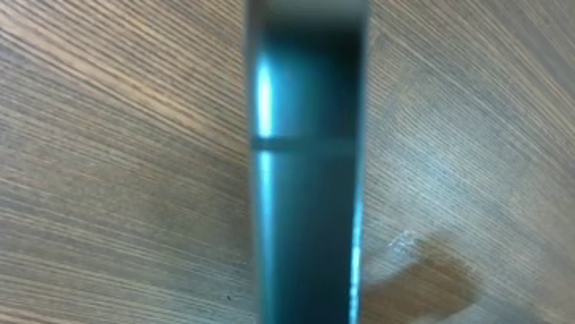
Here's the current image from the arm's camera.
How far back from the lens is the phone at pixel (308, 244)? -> ~4.4 cm
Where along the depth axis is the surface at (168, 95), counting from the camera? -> ~25.6 cm
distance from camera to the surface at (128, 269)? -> ~28.0 cm
